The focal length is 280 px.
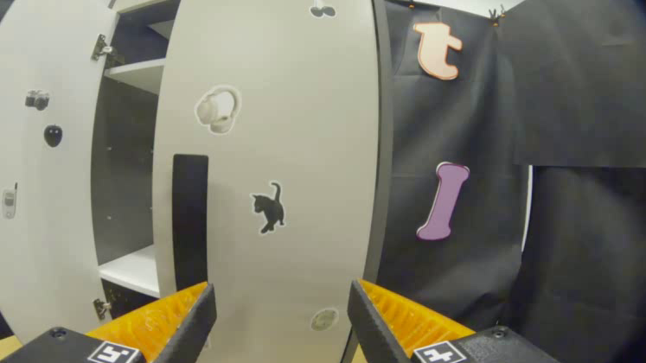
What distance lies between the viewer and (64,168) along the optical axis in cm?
29.4

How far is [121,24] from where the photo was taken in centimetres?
35.7

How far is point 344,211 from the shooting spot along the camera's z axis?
0.328m

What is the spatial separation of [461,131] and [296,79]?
75.4 cm

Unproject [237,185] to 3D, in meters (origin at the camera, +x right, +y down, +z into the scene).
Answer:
(-0.095, 0.005, 0.296)

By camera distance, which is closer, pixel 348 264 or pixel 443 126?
pixel 348 264

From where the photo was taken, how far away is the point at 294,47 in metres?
0.300

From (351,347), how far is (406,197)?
610 millimetres

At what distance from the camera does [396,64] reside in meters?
0.863

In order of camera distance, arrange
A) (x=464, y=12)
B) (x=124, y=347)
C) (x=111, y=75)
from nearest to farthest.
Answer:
(x=124, y=347)
(x=111, y=75)
(x=464, y=12)

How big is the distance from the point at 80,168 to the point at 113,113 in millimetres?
149

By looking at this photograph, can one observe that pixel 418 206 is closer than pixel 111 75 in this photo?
No

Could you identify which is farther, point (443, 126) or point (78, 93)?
point (443, 126)

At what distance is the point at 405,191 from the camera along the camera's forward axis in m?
0.875

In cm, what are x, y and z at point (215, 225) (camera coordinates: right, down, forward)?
(-12.1, 5.7, 29.4)

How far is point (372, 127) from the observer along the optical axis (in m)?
0.325

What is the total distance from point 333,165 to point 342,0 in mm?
265

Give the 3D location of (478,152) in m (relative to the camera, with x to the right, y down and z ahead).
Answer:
(0.550, -0.110, 0.852)

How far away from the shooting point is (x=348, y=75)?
31.6 centimetres

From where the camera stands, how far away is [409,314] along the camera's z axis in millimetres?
108

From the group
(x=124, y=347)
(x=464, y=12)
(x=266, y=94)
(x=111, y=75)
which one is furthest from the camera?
(x=464, y=12)

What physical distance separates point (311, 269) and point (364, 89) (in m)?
0.259

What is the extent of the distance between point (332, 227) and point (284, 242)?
6.1 cm
